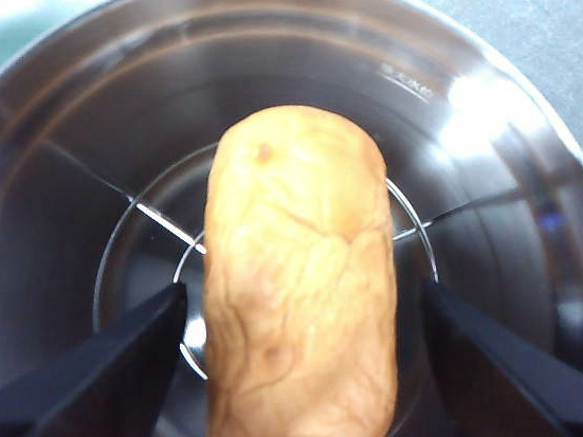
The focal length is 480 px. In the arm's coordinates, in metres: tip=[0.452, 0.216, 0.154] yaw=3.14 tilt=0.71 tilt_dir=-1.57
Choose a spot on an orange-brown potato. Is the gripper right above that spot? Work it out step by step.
Orange-brown potato: at (301, 269)
Spot straight below the gripper: (306, 296)
Offset right in the picture: about -0.002 m
Offset up in the picture: about 0.003 m
Picture right, in the arm's axes = (cos(yaw), sin(yaw)) = (cos(3.14), sin(3.14)) = (-1.000, 0.002)
Picture up, in the arm's axes = (-sin(yaw), cos(yaw)) = (-0.002, -1.000)
Move = offset right * picture right + offset up * picture up = -0.002 * (-1.000, 0.002) + 0.003 * (-0.002, -1.000) = (0.002, -0.003) m
Goal = tip + move = (0.452, 0.216) + (0.002, -0.003) = (0.454, 0.213) m
Length of the move = sqrt(0.002^2 + (-0.003)^2) = 0.004 m
Lined up (within 0.02 m)? 0.004 < 0.02, so yes
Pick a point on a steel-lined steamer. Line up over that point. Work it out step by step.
Steel-lined steamer: at (463, 68)
Spot straight below the gripper: (306, 296)
Offset right in the picture: about 0.036 m
Offset up in the picture: about 0.050 m
Picture right, in the arm's axes = (cos(yaw), sin(yaw)) = (cos(3.14), sin(3.14)) = (-1.000, 0.002)
Picture up, in the arm's axes = (-sin(yaw), cos(yaw)) = (-0.002, -1.000)
Move = offset right * picture right + offset up * picture up = 0.036 * (-1.000, 0.002) + 0.050 * (-0.002, -1.000) = (-0.036, -0.050) m
Goal = tip + move = (0.452, 0.216) + (-0.036, -0.050) = (0.416, 0.166) m
Length of the move = sqrt((-0.036)^2 + (-0.050)^2) = 0.062 m
Lined up to begin with (within 0.02 m)? 0.062 >= 0.02, so no
